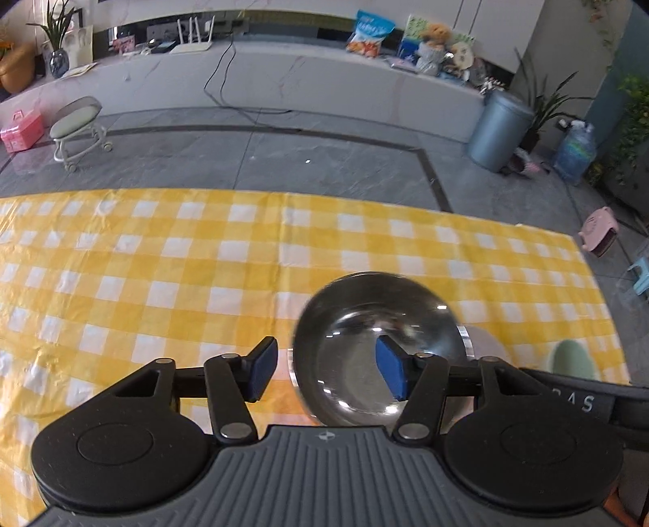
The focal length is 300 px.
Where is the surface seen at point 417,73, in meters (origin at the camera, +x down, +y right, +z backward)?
(-0.961, 0.445, -1.193)

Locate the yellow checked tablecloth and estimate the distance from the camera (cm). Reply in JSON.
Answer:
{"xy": [162, 264], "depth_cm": 27.2}

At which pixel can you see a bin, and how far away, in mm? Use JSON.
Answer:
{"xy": [499, 130], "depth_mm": 1161}

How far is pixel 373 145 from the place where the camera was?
1229 millimetres

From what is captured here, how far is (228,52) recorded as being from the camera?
103.2 centimetres

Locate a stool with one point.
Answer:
(77, 130)

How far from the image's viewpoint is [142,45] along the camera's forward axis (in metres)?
1.05

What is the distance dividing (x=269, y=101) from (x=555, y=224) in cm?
154.1

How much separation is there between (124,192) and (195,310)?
0.696 feet

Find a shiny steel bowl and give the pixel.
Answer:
[365,324]

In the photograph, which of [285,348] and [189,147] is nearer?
[285,348]

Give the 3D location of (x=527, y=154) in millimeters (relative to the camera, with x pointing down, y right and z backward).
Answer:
(-680, 1180, -1381)

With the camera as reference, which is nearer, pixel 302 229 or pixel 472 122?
pixel 302 229

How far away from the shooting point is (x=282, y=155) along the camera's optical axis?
3.538 feet

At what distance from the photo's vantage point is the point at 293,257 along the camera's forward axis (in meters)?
0.30

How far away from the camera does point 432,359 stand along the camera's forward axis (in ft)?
0.32

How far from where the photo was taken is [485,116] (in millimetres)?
1200

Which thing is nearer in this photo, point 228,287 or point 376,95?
point 228,287

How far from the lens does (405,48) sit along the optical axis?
1.21 metres

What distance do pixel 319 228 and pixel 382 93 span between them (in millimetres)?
1243

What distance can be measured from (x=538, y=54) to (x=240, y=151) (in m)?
1.79
